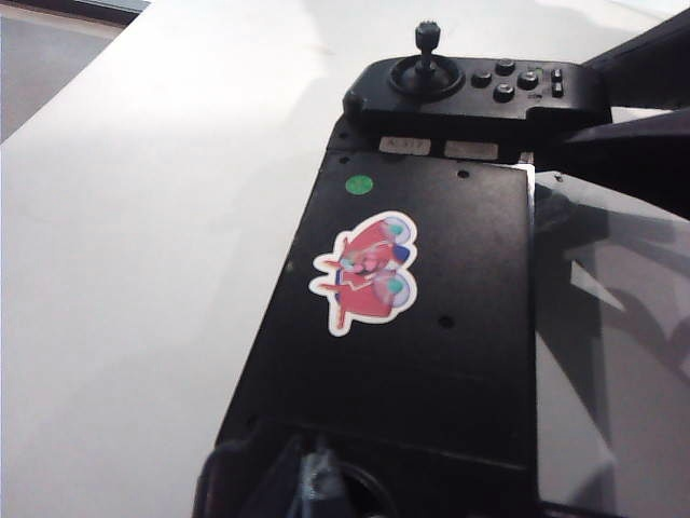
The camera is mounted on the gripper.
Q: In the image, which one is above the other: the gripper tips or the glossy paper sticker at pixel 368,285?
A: The glossy paper sticker at pixel 368,285.
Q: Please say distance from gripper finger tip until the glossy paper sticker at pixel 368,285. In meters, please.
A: 0.068 meters.
